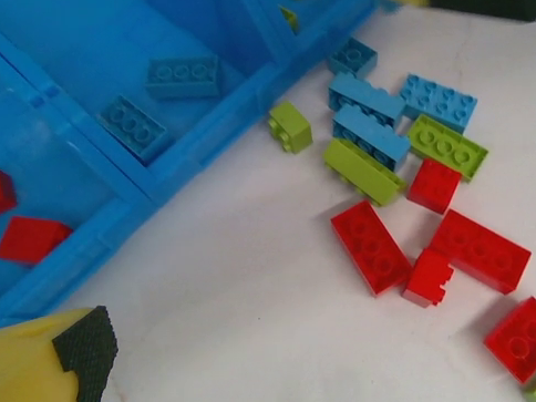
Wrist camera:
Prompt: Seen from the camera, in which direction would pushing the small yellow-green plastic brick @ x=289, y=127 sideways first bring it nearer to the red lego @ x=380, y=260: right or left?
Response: right

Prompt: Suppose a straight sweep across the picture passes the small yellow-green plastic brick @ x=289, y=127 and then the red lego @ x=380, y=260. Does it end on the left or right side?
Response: right

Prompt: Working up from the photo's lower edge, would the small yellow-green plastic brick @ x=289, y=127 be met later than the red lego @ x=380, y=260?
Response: yes

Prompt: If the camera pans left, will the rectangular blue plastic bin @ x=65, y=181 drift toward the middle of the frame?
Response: yes

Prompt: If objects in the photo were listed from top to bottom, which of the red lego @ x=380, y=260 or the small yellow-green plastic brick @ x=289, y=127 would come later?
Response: the red lego

